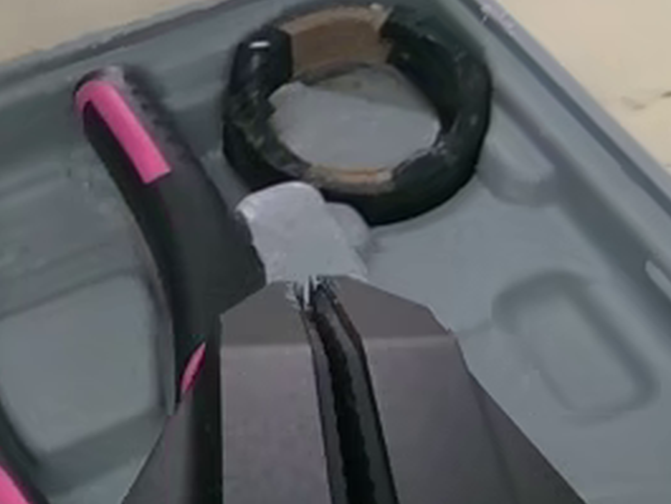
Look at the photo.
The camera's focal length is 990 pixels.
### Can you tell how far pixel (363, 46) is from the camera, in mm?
172 millimetres

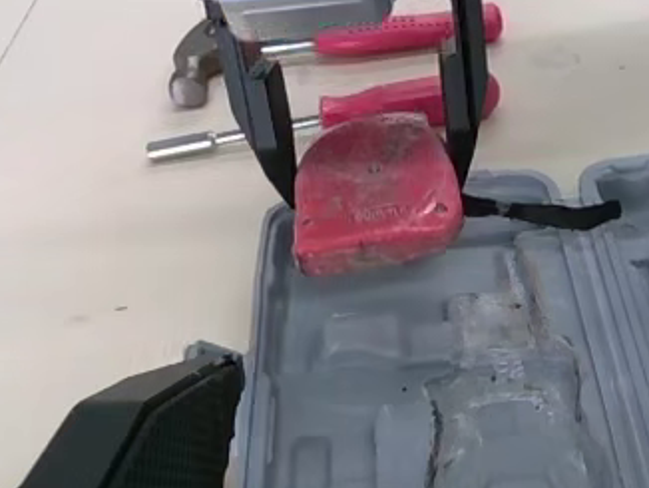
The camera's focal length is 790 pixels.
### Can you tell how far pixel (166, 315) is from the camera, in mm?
318 millimetres

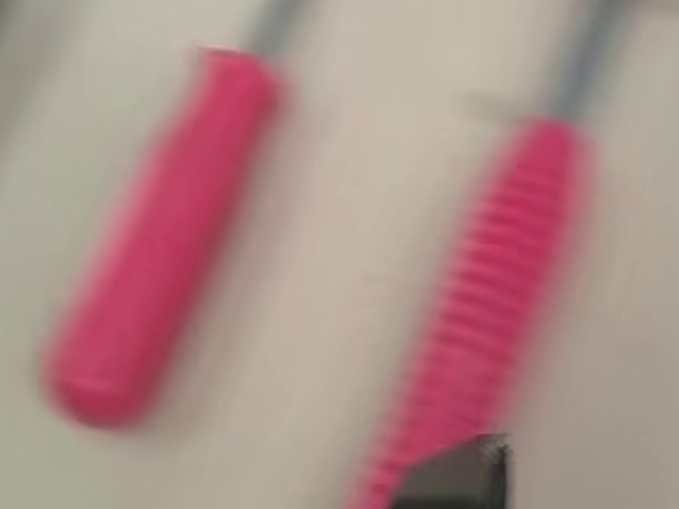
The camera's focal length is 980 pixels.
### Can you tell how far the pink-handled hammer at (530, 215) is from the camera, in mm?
199 millimetres

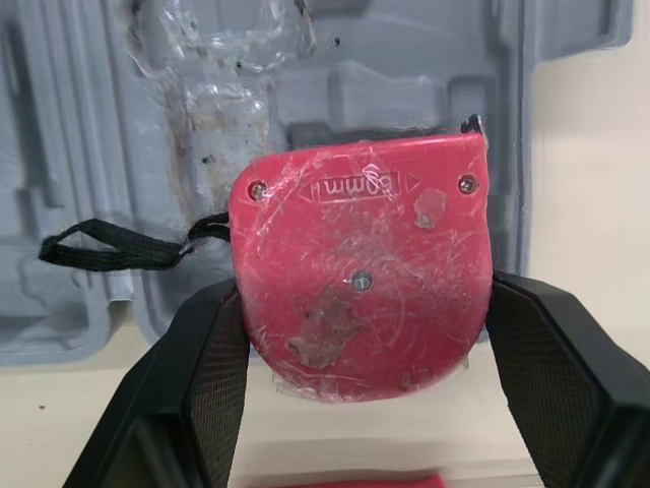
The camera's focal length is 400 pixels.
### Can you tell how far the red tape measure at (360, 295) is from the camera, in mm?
86 millimetres

